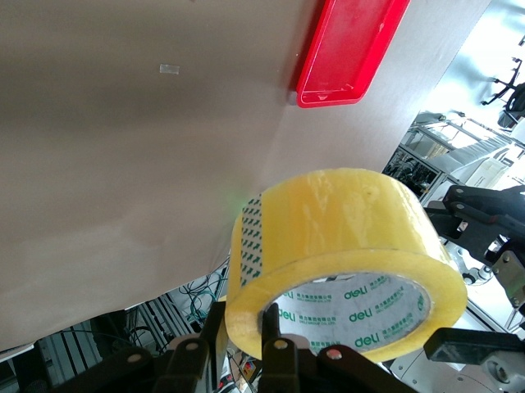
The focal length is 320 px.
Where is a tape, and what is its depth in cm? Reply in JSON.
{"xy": [353, 225], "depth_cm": 11.5}
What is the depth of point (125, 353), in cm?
11.1
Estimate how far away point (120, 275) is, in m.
0.724
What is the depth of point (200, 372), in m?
0.100
